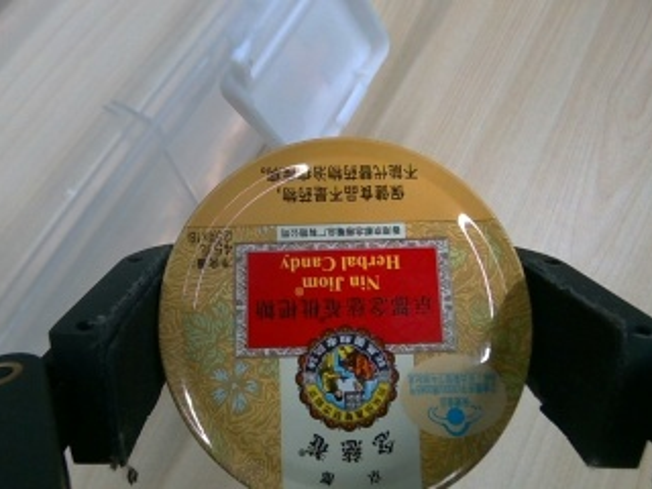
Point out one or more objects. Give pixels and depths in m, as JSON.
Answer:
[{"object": "round gold candy tin", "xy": [345, 314], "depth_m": 0.077}]

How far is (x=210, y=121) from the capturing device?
230 mm

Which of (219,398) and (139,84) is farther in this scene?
(139,84)

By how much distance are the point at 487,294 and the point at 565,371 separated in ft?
0.062

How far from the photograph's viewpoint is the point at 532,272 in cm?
8.8

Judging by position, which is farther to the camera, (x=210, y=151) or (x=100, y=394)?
(x=210, y=151)

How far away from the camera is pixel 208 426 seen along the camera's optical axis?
2.86 inches

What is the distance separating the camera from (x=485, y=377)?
0.253 ft

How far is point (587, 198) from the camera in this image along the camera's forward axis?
0.768ft

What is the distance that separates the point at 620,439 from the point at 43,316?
0.218m

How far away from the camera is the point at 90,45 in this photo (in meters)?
0.236

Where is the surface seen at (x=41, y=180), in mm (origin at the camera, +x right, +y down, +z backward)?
(-144, -33, -215)

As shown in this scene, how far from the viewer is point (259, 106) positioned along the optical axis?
0.146 meters

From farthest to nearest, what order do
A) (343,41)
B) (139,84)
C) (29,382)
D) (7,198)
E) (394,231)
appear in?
(139,84) > (7,198) > (343,41) > (394,231) > (29,382)

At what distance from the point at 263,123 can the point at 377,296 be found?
9.3cm

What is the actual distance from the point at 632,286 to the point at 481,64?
0.139 m

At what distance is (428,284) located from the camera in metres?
0.079

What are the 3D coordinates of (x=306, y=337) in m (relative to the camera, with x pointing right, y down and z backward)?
(-0.003, 0.016, -0.075)
